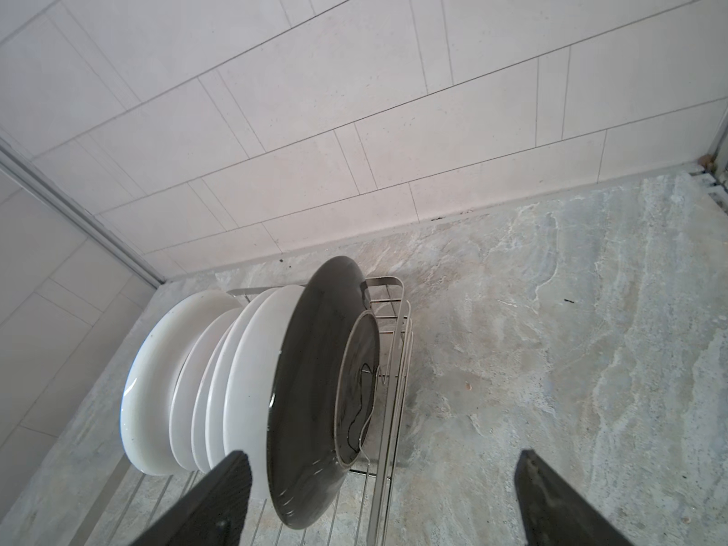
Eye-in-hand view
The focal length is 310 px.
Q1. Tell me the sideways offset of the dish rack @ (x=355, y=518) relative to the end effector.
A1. About 0.025 m left.

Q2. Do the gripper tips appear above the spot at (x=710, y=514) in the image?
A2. Yes.

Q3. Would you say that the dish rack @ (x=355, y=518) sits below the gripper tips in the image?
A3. Yes.

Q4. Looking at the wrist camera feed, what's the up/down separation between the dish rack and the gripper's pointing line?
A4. Nudge it 0.268 m down.

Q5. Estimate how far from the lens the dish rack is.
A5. I'd say 0.333 m.

